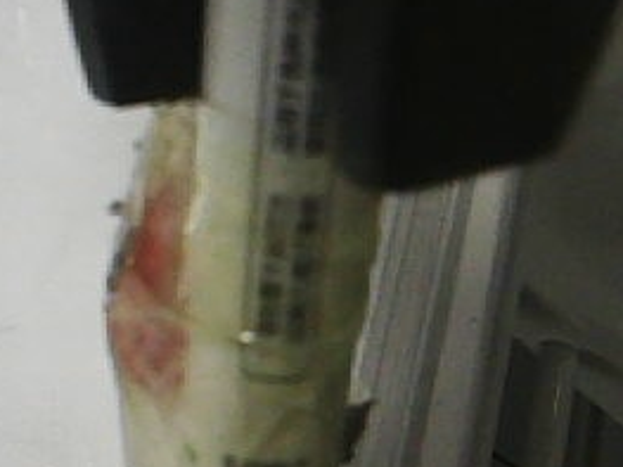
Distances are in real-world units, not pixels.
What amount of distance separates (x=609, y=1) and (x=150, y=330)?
0.05 meters

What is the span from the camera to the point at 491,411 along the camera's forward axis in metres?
0.20

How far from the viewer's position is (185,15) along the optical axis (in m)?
0.09

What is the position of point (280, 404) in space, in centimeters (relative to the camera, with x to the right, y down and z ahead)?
(-0.3, 1.5, 9.9)

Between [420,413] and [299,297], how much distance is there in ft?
0.33

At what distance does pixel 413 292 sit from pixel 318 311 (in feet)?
0.34

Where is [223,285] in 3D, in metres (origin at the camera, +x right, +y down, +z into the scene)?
(-0.007, 0.004, 0.095)

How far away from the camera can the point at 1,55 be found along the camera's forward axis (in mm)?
194

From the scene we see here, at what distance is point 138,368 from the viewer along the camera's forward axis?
0.11m

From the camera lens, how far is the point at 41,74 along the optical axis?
19.5cm

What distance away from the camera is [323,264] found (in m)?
0.09

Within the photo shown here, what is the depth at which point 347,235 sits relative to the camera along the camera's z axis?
0.303 feet

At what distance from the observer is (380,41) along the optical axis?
0.248 feet

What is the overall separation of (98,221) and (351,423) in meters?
0.09

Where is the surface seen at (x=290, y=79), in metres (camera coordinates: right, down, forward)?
(-0.002, -0.011, 0.085)

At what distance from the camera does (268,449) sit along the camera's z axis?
0.333ft
